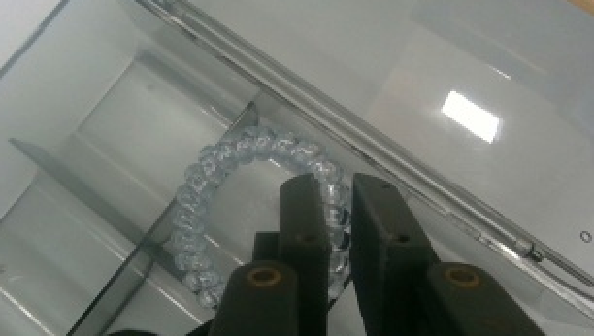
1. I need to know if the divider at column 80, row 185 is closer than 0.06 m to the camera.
no
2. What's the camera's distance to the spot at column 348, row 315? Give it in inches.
5.6 in from the camera.
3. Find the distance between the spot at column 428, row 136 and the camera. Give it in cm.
Estimated at 15.9 cm.
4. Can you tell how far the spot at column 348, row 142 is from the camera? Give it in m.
Looks like 0.117 m.
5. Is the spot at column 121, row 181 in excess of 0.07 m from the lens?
yes
